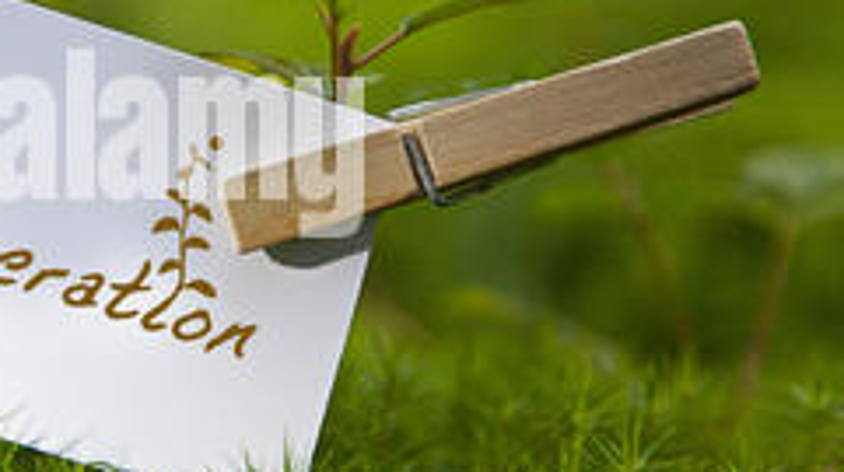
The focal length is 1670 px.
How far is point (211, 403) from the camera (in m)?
0.224
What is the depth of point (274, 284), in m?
0.225
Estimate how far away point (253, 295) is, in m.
0.225
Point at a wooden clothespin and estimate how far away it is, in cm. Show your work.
Location: (495, 134)
Opposite edges: (229, 218), (754, 57)
Apparent span = sqrt((754 - 229)^2 + (218 - 57)^2) = 549 px
True span ≈ 7.0 cm
Depth = focal length * true span / apparent span = 1670 * 7.0 / 549 = 21.3 cm
